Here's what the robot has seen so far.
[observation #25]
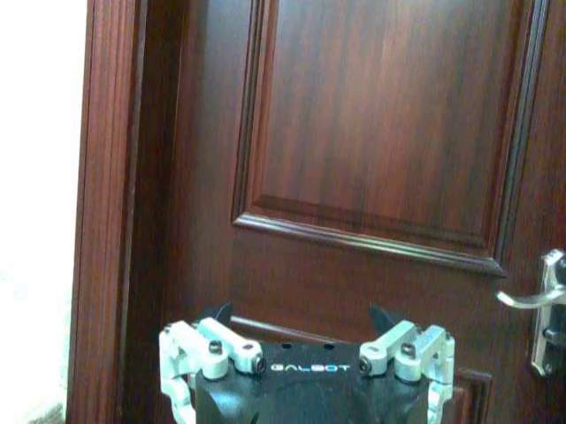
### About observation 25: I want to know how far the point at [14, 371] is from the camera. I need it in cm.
41.2

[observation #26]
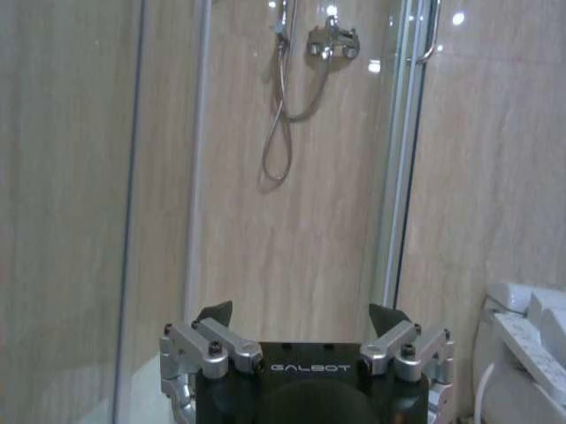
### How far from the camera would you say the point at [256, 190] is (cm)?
118.8

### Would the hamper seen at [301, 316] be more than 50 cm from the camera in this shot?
yes

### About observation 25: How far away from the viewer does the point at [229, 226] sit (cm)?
48.4

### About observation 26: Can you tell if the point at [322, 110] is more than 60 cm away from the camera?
yes

